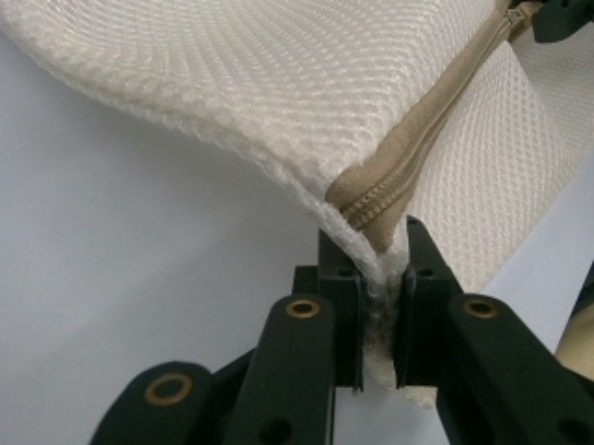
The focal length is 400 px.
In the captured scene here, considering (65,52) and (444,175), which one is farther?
(444,175)

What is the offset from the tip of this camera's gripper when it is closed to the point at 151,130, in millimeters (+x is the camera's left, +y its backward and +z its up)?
(59, -4, 33)

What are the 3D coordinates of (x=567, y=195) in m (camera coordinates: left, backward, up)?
(-0.116, -0.164, 0.012)

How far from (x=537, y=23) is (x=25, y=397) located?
21.0 cm

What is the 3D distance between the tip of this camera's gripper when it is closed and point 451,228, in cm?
3.2

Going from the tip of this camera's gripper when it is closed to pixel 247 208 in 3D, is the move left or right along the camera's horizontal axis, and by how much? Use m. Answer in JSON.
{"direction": "left", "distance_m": 0.033}

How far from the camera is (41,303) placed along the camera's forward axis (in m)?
0.10

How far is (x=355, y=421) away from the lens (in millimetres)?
102

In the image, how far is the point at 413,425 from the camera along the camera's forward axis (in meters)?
0.10

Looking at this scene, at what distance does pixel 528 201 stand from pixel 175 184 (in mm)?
124

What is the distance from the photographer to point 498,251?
0.416ft

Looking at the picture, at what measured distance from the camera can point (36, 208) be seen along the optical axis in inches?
4.36

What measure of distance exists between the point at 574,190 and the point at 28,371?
0.660 feet

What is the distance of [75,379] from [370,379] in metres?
0.07

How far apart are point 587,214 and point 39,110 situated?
0.678 ft

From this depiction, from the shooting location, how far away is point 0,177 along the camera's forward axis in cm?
11.2

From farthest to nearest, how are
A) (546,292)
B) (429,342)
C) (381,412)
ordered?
(546,292)
(381,412)
(429,342)

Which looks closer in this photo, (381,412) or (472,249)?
(381,412)

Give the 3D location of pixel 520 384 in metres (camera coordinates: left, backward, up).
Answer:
(-0.029, -0.049, -0.021)

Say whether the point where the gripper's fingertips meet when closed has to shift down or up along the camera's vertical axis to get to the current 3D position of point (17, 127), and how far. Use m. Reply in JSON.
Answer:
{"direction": "up", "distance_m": 0.035}

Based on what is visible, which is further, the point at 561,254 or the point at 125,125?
the point at 561,254

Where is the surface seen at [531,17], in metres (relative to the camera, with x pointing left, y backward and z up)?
(-0.097, -0.159, 0.085)

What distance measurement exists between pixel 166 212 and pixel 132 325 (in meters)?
0.03

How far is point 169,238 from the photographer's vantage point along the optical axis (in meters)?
0.12

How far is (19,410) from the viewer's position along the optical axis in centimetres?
9.0

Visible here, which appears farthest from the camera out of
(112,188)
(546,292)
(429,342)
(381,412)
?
(546,292)

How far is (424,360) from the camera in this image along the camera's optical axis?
0.07m
